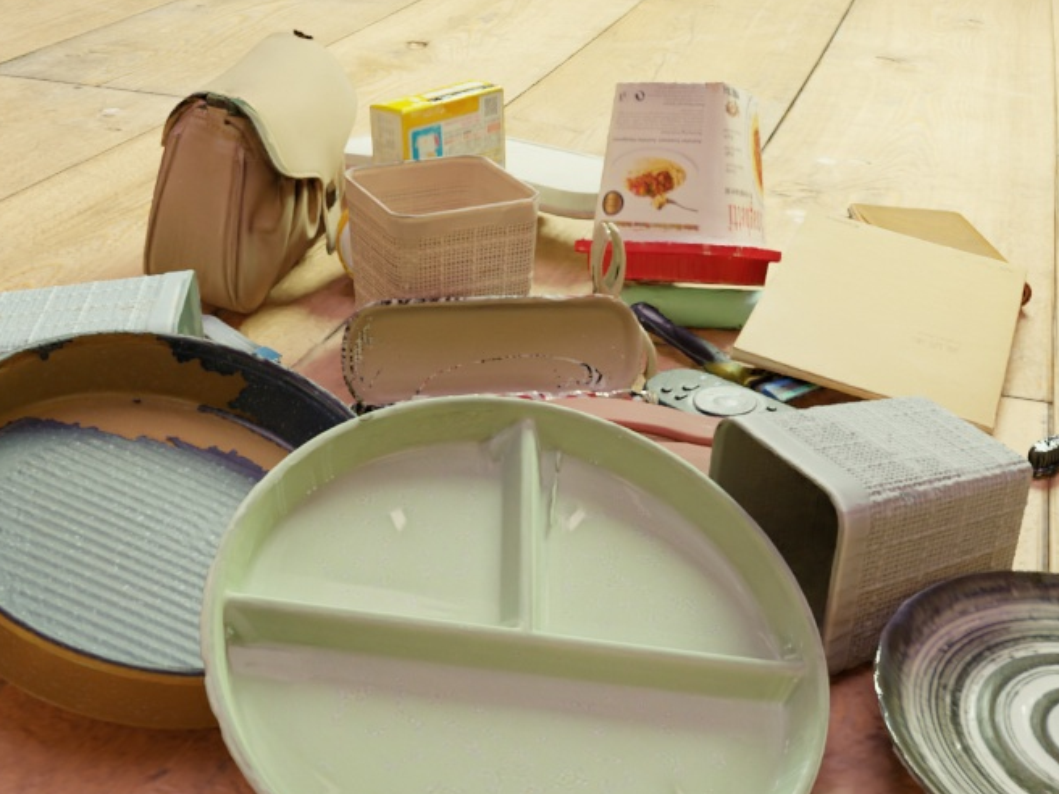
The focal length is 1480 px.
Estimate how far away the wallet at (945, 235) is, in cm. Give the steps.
Edge pixels: (852, 204), (1031, 300)
True span ≈ 14.0 cm
Span in the image = √((1031 − 852)² + (300 − 204)²) = 203 px
Depth = focal length × true span / span in the image = 1480 × 14.0 / 203 = 102.1 cm
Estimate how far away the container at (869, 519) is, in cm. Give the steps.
Edge pixels: (721, 421), (868, 662)
True span ≈ 12.3 cm
Span in the image = √((868 − 721)² + (662 − 421)²) = 282 px
Depth = focal length × true span / span in the image = 1480 × 12.3 / 282 = 64.6 cm
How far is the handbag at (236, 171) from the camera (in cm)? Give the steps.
Edge pixels: (288, 30), (224, 312)
True span ≈ 18.5 cm
Span in the image = √((288 − 224)² + (312 − 30)²) = 289 px
Depth = focal length × true span / span in the image = 1480 × 18.5 / 289 = 94.7 cm
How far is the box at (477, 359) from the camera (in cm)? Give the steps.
Edge pixels: (340, 357), (652, 341)
True span ≈ 16.4 cm
Span in the image = √((652 − 340)² + (357 − 341)²) = 312 px
Depth = focal length × true span / span in the image = 1480 × 16.4 / 312 = 77.8 cm
